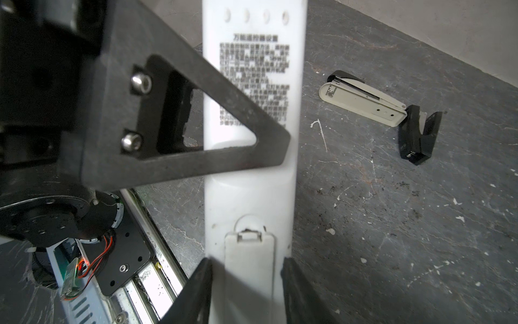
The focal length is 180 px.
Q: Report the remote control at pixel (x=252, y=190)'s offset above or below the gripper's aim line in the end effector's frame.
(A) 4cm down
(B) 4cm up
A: (B) 4cm up
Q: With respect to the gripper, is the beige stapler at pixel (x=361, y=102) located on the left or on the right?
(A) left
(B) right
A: (B) right
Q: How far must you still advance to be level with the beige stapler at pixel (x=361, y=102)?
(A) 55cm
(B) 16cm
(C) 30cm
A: (C) 30cm
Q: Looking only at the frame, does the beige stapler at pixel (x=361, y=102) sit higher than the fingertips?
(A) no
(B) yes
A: (B) yes
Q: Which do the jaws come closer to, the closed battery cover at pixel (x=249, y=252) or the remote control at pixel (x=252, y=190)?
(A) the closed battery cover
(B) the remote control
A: (A) the closed battery cover
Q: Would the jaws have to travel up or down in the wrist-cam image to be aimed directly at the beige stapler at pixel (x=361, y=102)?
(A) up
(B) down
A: (A) up
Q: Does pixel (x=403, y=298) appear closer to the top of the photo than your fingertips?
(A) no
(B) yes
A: (A) no
